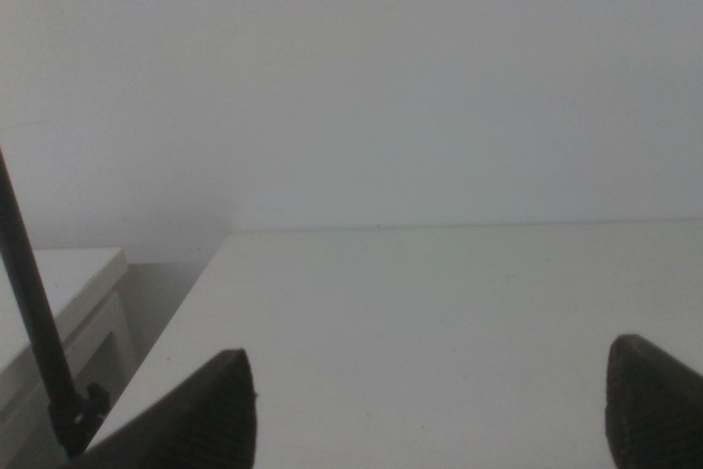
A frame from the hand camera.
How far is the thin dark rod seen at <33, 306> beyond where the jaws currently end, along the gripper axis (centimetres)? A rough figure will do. 29 centimetres
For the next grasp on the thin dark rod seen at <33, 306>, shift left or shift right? left
